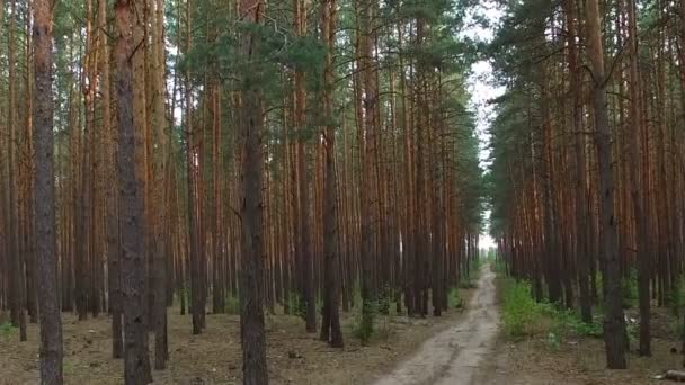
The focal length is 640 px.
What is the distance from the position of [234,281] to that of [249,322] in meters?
21.0

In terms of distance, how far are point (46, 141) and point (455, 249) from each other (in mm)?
34492

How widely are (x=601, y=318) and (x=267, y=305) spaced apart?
10834 millimetres

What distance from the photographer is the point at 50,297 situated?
24.4 feet

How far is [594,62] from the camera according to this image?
10977 millimetres

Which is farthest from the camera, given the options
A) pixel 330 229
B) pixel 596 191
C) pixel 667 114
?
pixel 596 191

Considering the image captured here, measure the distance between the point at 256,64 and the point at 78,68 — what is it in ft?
53.9

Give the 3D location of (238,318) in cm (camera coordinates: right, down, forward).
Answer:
(-333, 401, 2053)

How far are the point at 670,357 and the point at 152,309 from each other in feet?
36.2

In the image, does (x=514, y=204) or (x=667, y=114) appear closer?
(x=667, y=114)

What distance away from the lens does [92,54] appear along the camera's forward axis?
16953 millimetres

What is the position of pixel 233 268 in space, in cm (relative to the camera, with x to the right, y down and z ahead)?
(-491, 344, 2906)

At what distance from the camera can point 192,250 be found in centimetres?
1544

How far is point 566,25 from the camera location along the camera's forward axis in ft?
53.7

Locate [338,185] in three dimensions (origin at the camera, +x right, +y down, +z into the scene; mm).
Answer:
(-162, -301, 26406)

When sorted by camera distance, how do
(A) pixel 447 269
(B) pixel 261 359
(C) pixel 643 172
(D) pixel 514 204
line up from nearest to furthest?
(B) pixel 261 359 → (C) pixel 643 172 → (A) pixel 447 269 → (D) pixel 514 204

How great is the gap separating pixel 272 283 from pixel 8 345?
1175cm

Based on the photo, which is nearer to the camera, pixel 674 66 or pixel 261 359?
pixel 261 359

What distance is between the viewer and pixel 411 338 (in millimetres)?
16094

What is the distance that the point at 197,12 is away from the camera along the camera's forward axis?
17.2 metres

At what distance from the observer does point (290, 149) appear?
19500 mm

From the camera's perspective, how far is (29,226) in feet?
58.9

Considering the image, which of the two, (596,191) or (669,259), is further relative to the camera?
(596,191)
